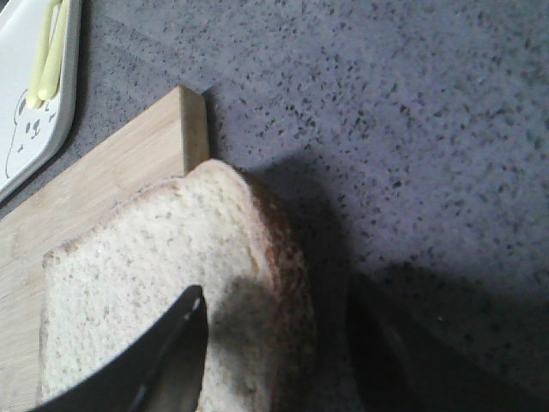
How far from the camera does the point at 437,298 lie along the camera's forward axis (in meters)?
0.122

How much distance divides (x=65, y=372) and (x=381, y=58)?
17.7 centimetres

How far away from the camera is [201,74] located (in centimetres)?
22.8

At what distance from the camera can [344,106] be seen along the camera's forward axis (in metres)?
0.161

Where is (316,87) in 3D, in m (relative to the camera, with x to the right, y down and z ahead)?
(0.018, -0.044, 0.172)

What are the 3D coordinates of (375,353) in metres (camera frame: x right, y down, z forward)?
(0.021, 0.032, 0.087)

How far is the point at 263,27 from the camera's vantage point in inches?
8.06

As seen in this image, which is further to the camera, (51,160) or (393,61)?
(51,160)

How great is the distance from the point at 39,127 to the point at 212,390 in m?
0.311

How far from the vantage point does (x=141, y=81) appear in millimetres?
269

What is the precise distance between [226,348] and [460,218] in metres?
0.078

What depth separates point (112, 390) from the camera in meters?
0.068

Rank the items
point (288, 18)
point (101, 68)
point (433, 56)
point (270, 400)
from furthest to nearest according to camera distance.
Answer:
point (101, 68), point (288, 18), point (433, 56), point (270, 400)

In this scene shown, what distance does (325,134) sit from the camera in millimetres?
163

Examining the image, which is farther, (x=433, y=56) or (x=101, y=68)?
(x=101, y=68)

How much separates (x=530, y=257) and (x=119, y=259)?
5.59 inches

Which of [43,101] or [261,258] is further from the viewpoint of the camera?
[43,101]

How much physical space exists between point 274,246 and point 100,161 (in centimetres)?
15.4

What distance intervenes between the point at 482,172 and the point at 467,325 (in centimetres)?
4.3

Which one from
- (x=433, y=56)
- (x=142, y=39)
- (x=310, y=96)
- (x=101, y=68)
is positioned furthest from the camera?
(x=101, y=68)

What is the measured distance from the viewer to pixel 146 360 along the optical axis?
0.077 m

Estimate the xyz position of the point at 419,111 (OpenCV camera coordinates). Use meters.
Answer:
(0.049, -0.028, 0.140)

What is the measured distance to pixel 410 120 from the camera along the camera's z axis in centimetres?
14.2
